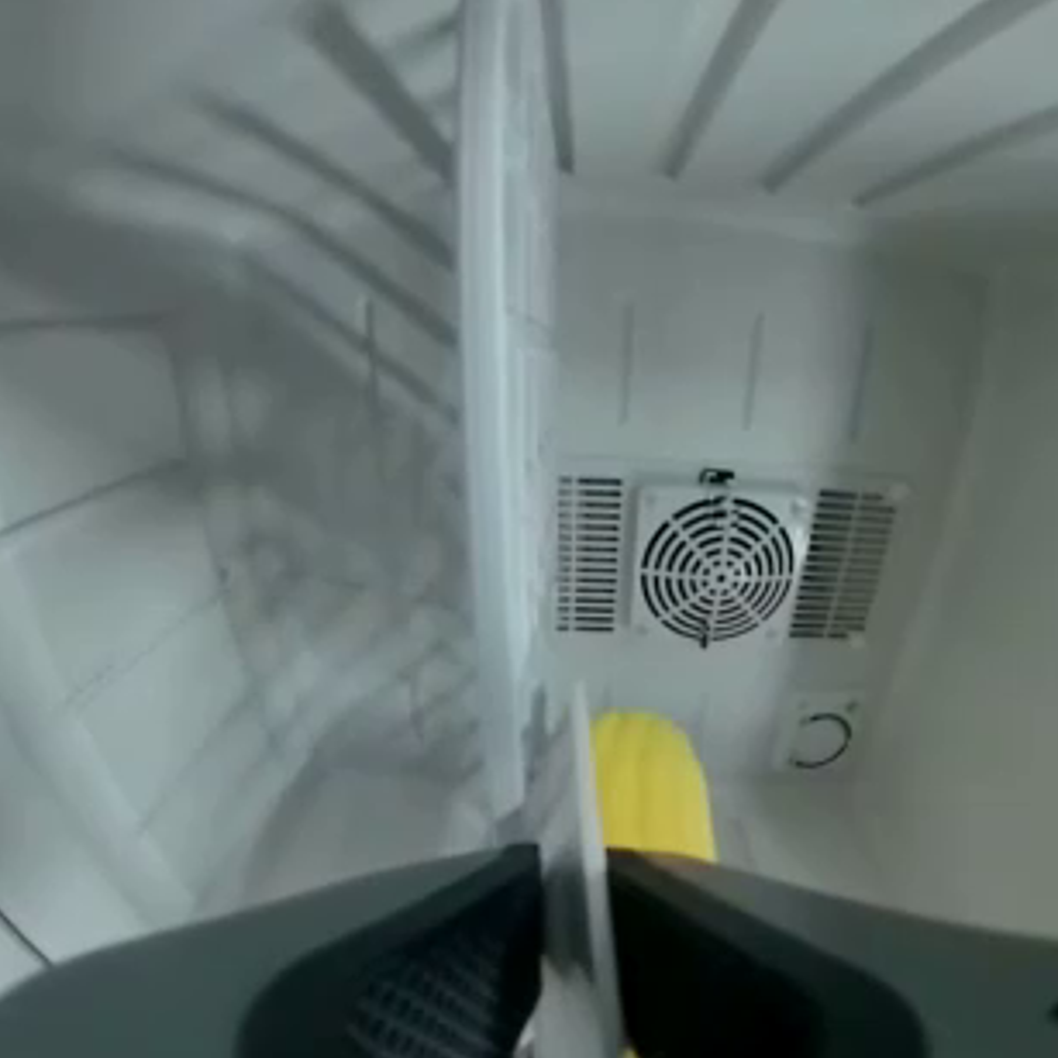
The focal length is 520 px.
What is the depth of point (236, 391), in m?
0.217
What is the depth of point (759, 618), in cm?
27.7
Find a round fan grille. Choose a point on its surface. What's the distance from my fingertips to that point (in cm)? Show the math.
Where the fingertips would meet: pixel (621, 836), depth ≈ 11.0 cm
Round fan grille: pixel (721, 556), depth ≈ 25.4 cm
Forward = object depth - fingertip depth = 25.4 - 11.0 = 14.4 cm
Right of the fingertips ≈ 6.0 cm
Down from the fingertips ≈ -7.4 cm
Distance = √(forward² + right² + down²) = √(14.4² + 6.0² + (-7.4)²) = 17.3 cm
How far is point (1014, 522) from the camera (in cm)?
20.7
